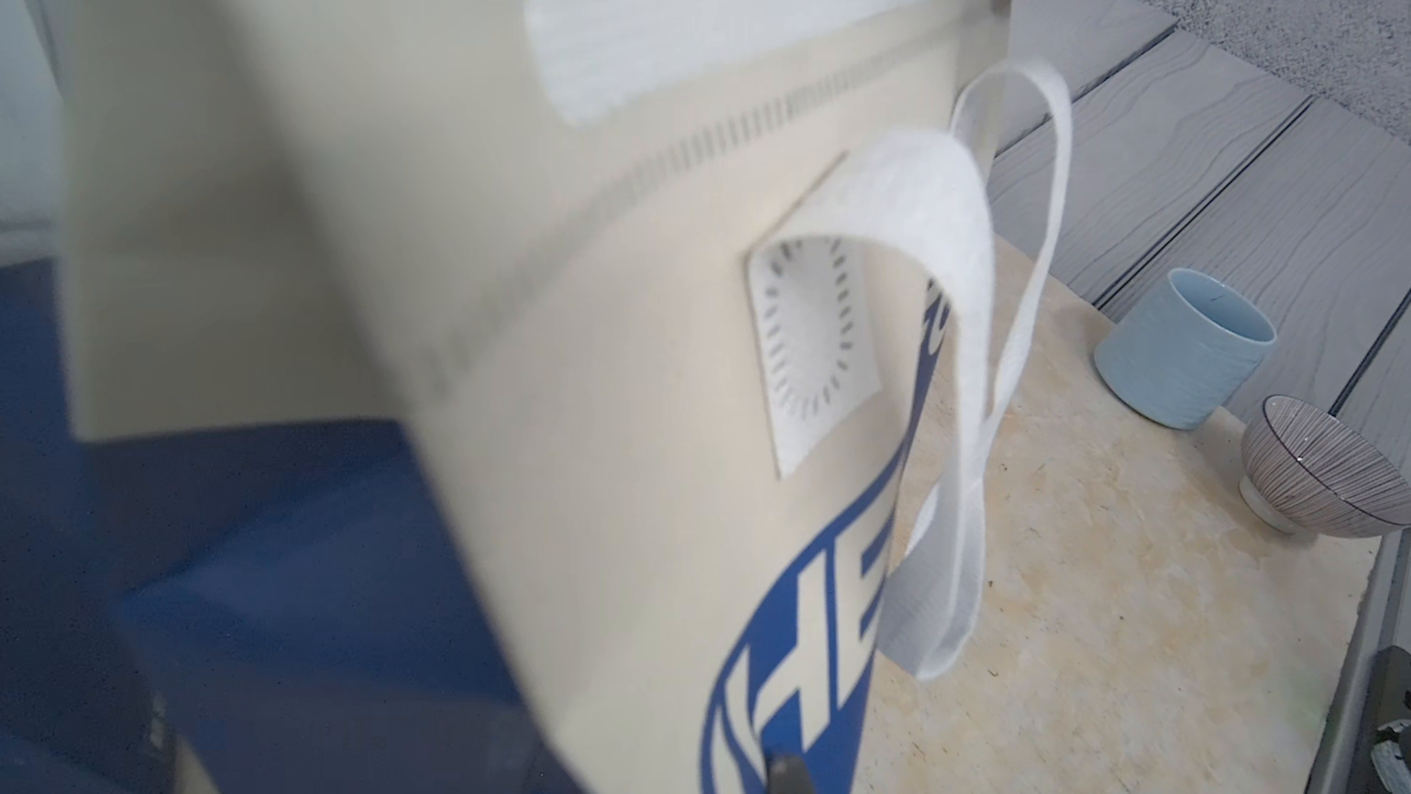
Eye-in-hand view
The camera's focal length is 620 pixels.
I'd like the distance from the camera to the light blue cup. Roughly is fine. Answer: 473 millimetres
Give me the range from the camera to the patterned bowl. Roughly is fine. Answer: 417 millimetres
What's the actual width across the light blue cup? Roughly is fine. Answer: 124 millimetres
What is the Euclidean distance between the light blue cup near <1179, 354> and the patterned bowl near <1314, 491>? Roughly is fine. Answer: 120 millimetres
